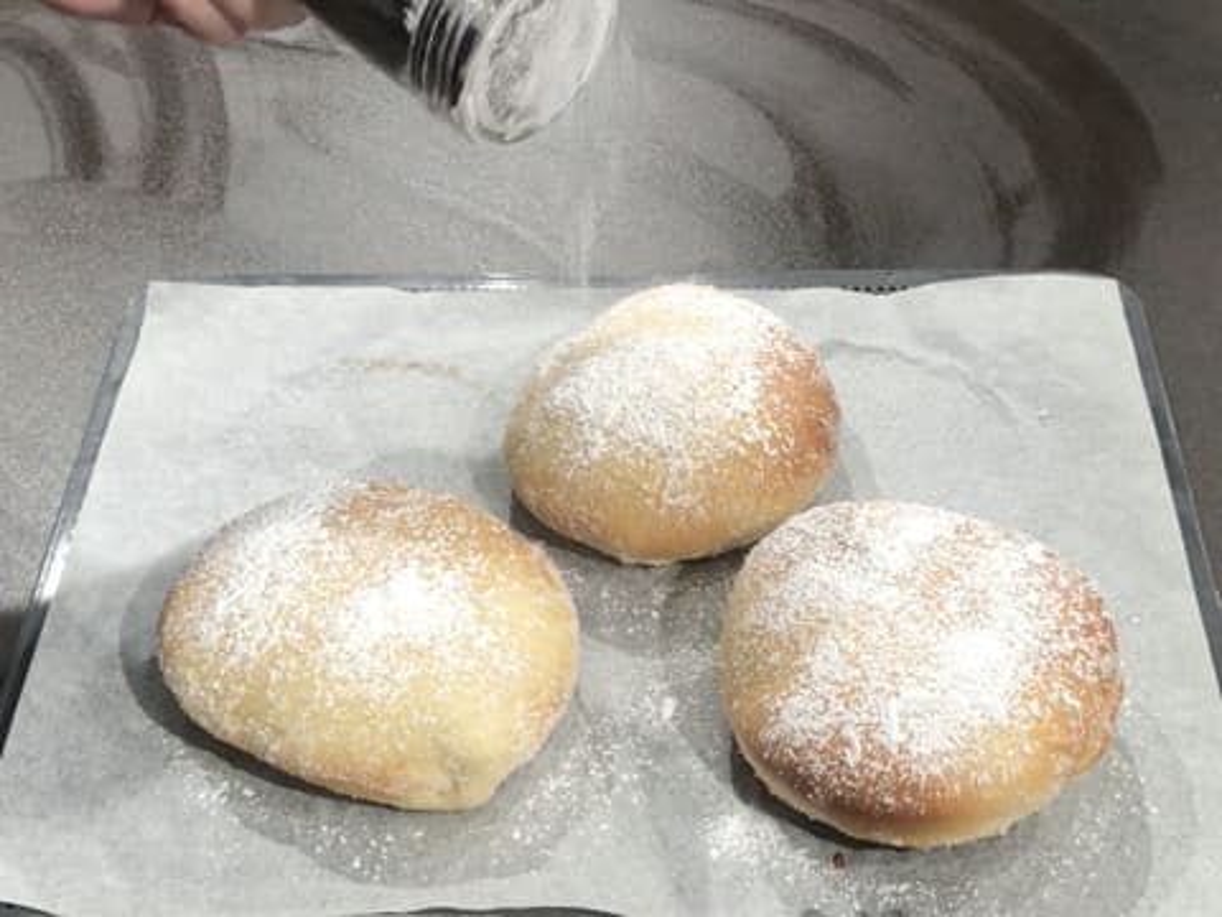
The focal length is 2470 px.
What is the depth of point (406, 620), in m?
0.611
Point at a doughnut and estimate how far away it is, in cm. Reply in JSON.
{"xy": [375, 645], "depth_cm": 60.6}
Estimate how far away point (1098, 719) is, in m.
0.602
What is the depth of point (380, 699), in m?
0.600
